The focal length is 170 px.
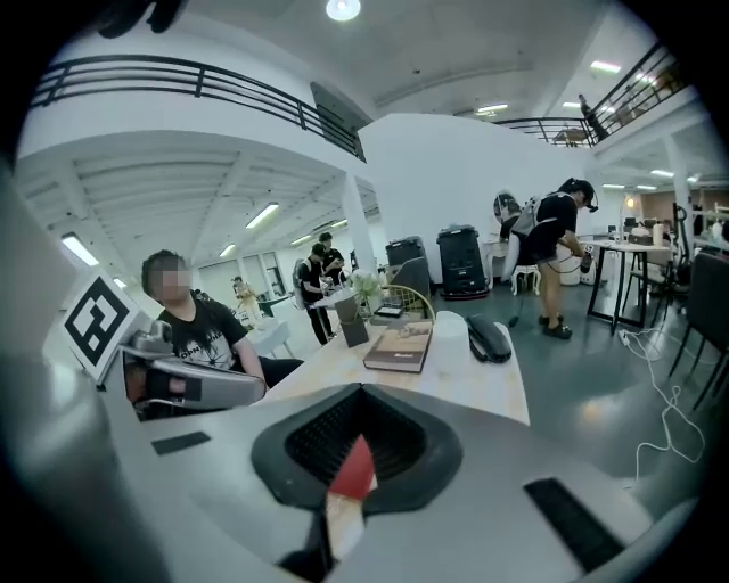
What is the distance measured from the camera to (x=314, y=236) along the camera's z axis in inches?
187.45

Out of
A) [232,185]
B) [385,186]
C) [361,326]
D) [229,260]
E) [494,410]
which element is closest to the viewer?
[494,410]

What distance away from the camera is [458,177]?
2.400 m

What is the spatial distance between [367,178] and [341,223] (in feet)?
5.802

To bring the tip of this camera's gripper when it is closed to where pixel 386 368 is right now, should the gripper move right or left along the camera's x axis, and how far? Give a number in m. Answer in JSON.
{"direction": "right", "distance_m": 0.066}

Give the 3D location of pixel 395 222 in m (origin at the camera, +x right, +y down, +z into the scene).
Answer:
(0.602, -1.427, 3.107)

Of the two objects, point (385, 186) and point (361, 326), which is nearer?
point (361, 326)

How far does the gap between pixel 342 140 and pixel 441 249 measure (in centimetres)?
286.3

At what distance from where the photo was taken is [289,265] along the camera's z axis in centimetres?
489.6

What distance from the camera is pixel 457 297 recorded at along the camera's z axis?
243.3cm

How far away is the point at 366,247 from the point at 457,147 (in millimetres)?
2469

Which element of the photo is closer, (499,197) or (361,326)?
(361,326)

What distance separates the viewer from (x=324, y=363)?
542 mm

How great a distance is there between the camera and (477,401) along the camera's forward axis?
260 mm

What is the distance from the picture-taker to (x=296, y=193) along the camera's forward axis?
296.8 cm

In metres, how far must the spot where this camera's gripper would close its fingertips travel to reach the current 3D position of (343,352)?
0.503

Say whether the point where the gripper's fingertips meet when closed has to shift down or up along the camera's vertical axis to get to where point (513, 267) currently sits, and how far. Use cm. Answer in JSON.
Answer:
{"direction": "up", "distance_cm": 32.6}

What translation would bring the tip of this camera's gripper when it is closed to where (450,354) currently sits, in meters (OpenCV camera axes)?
(0.196, 0.074, 0.237)

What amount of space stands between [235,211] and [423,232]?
11.605 feet

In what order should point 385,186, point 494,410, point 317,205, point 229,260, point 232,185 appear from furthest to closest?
point 229,260
point 317,205
point 385,186
point 232,185
point 494,410

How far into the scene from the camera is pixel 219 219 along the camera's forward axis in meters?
2.530

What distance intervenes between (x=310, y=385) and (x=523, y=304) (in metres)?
2.461

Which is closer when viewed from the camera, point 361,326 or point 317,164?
point 361,326

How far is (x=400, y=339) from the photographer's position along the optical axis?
50.5 centimetres

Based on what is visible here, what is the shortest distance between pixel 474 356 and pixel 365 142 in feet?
13.602

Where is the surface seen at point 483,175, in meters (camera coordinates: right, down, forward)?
(2.035, -2.073, 2.224)

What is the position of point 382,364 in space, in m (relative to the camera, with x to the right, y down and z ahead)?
(0.047, 0.180, 0.435)
